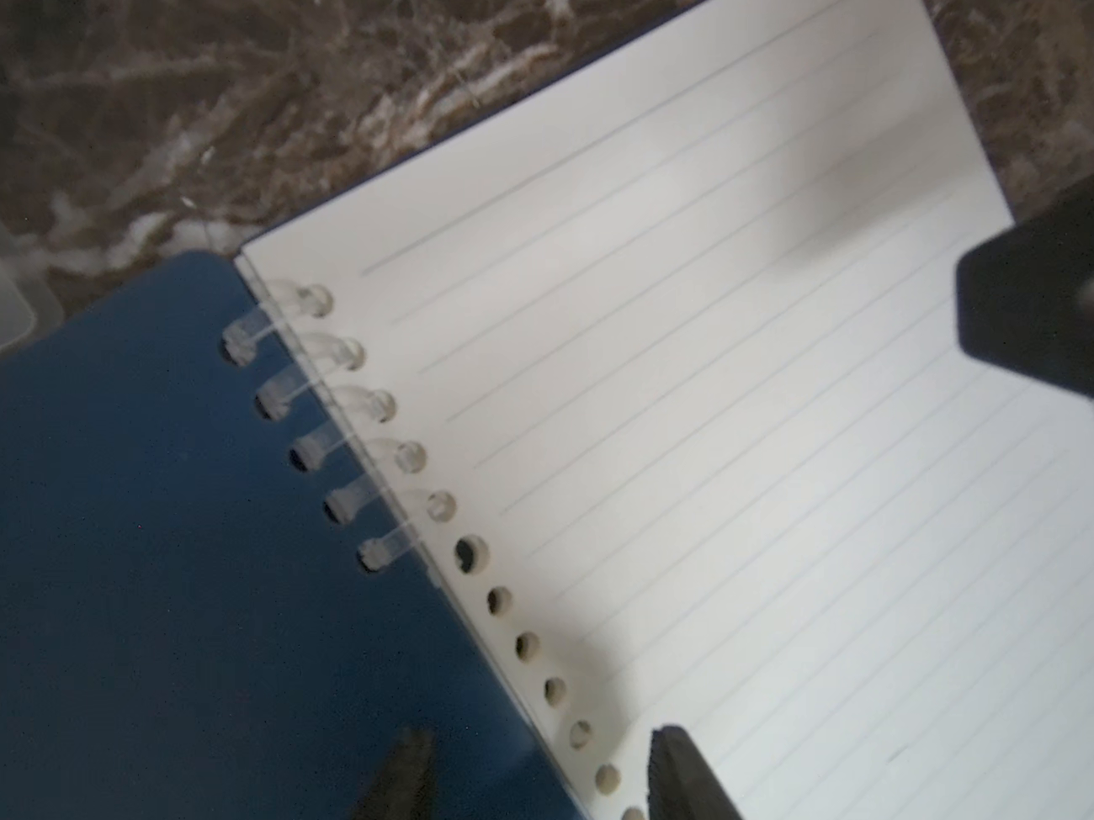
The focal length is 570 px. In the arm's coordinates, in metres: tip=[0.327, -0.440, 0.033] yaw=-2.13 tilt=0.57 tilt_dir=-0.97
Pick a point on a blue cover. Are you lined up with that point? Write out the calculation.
Blue cover: at (82, 669)
Spot straight below the gripper: (527, 734)
Offset right in the image: about -0.071 m
Offset up in the image: about 0.017 m
Image right, in the arm's axes = (cos(yaw), sin(yaw)) = (cos(-2.13), sin(-2.13)) = (-0.531, -0.848)
Image up, in the arm's axes = (-sin(yaw), cos(yaw)) = (0.848, -0.531)
Move = offset right * image right + offset up * image up = -0.071 * (-0.531, -0.848) + 0.017 * (0.848, -0.531) = (0.052, 0.051) m
Goal = tip + move = (0.327, -0.440) + (0.052, 0.051) = (0.379, -0.389) m
Distance to move = sqrt(0.052^2 + 0.051^2) = 0.073 m
Lined up (within 0.02 m)? 0.073 >= 0.02, so no
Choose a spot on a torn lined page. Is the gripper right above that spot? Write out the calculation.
Torn lined page: at (811, 533)
Spot straight below the gripper: (527, 734)
Offset right in the image: about 0.062 m
Offset up in the image: about 0.033 m
Image right, in the arm's axes = (cos(yaw), sin(yaw)) = (cos(-2.13), sin(-2.13)) = (-0.531, -0.848)
Image up, in the arm's axes = (-sin(yaw), cos(yaw)) = (0.848, -0.531)
Move = offset right * image right + offset up * image up = 0.062 * (-0.531, -0.848) + 0.033 * (0.848, -0.531) = (-0.005, -0.070) m
Goal = tip + move = (0.327, -0.440) + (-0.005, -0.070) = (0.322, -0.510) m
Distance to move = sqrt((-0.005)^2 + (-0.070)^2) = 0.070 m
Lined up (within 0.02 m)? 0.070 >= 0.02, so no
